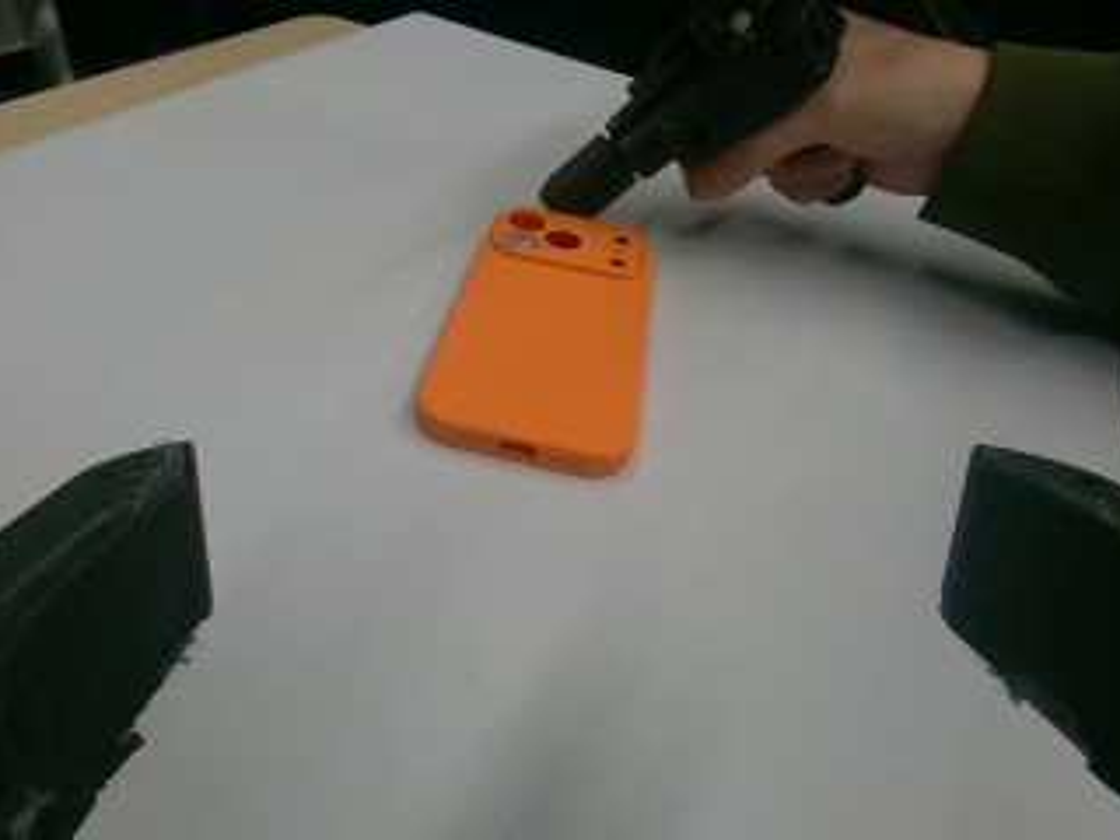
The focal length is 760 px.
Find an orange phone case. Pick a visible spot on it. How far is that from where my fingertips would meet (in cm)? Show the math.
Where the fingertips would meet: pixel (572, 470), depth ~ 11.4 cm
Orange phone case: pixel (530, 386), depth ~ 26.3 cm
Ahead = object depth - fingertip depth = 26.3 - 11.4 = 14.9 cm
Right of the fingertips ~ -0.2 cm
Down from the fingertips ~ -1.9 cm
Straight-line distance = sqrt(ahead**2 + right**2 + down**2) = sqrt(14.9**2 + (-0.2)**2 + (-1.9)**2) = 15.0 cm
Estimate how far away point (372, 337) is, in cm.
29.1
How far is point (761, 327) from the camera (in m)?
0.33
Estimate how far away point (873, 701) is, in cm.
20.6
